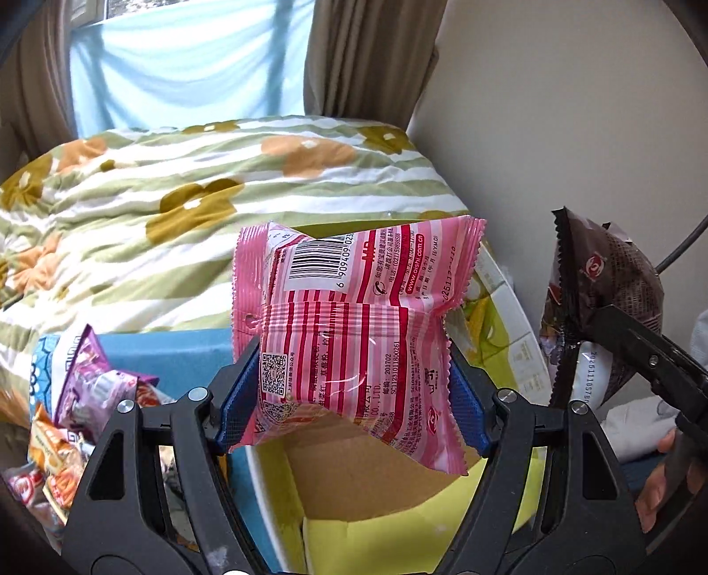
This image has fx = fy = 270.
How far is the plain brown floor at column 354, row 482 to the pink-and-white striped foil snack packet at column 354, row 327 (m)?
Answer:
approx 0.248 m
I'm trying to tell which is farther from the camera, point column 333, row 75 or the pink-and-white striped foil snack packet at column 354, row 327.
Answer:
Point column 333, row 75 is further.
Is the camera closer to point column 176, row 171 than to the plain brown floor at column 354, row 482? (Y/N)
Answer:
N
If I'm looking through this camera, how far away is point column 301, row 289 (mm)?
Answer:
Depth: 92 mm.
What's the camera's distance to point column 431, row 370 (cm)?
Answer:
I'd estimate 8.5 cm.
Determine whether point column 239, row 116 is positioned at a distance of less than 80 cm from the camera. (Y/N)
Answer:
N
